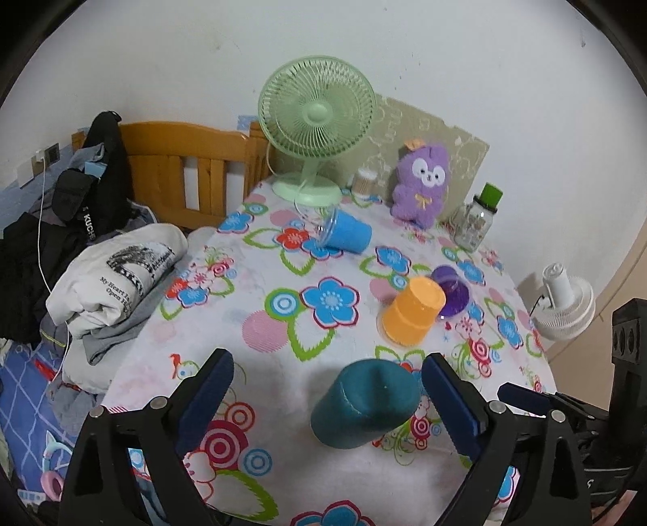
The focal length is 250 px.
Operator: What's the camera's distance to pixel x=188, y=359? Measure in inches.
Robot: 9.3 in
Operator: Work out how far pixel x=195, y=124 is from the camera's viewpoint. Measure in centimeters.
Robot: 53.9 cm
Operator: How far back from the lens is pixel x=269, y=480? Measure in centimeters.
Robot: 17.0 cm
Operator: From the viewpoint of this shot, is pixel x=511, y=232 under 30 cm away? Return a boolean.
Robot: False
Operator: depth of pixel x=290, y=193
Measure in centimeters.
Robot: 53.8 cm
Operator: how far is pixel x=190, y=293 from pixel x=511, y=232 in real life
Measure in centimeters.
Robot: 91.9 cm
